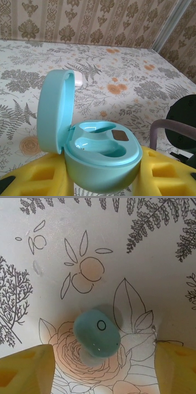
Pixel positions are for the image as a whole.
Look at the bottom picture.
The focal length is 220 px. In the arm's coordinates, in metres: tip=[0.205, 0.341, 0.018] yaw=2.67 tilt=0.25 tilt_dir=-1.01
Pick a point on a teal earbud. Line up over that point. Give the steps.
Teal earbud: at (96, 332)
Spot straight below the gripper: (104, 353)
Gap right in the picture ≈ -0.003 m
Gap up in the picture ≈ 0.012 m
Picture right, in the arm's axes = (cos(yaw), sin(yaw)) = (cos(2.67), sin(2.67)) = (-0.891, 0.454)
Picture up, in the arm's axes = (-sin(yaw), cos(yaw)) = (-0.454, -0.891)
Move = gap right * picture right + gap up * picture up = -0.003 * (-0.891, 0.454) + 0.012 * (-0.454, -0.891) = (-0.003, -0.012) m
Goal = tip + move = (0.205, 0.341) + (-0.003, -0.012) = (0.202, 0.329) m
Distance to move = sqrt((-0.003)^2 + (-0.012)^2) = 0.012 m
Lined up before the move (within 0.02 m)? 0.012 < 0.02, so yes
